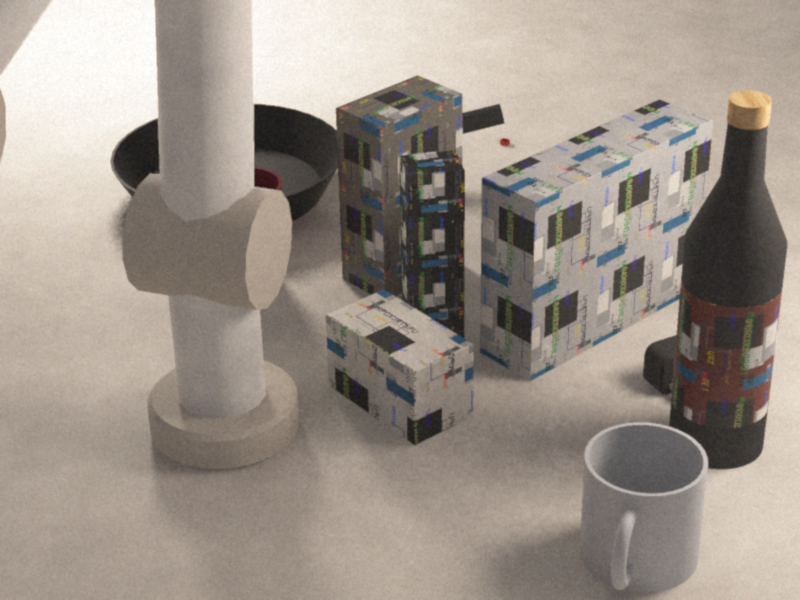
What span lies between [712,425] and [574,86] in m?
0.737

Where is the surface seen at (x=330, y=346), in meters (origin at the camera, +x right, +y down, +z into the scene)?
(-0.058, 0.039, 1.389)

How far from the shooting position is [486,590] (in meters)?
1.190

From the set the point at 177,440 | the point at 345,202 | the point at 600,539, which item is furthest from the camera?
the point at 345,202

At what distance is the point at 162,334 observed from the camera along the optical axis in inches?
58.65

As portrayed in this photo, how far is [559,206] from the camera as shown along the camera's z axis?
4.423 ft

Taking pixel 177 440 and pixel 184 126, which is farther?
pixel 177 440

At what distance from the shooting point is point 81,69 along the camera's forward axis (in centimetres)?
200.2

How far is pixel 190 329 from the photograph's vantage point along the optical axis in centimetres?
127.8

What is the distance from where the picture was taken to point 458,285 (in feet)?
4.608

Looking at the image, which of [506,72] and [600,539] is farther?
[506,72]

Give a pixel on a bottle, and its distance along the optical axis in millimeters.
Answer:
(731, 299), 1226 millimeters

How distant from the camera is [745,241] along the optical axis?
1207 millimetres

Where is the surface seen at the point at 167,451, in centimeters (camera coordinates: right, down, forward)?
(-18.5, 12.1, 132.3)

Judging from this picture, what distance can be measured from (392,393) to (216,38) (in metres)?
0.331

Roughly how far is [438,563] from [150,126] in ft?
2.391

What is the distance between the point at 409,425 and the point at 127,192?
53.2 cm

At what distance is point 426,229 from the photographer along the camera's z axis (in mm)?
1371

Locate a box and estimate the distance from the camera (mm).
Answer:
[589,235], 1392 mm
